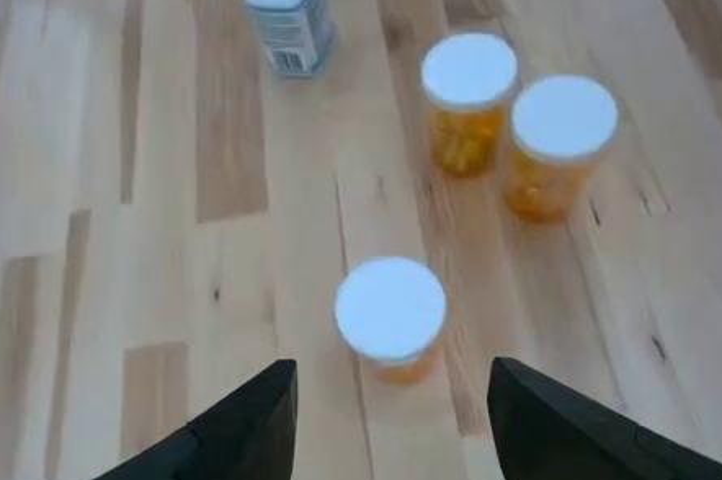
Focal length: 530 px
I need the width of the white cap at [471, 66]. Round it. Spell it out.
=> two inches
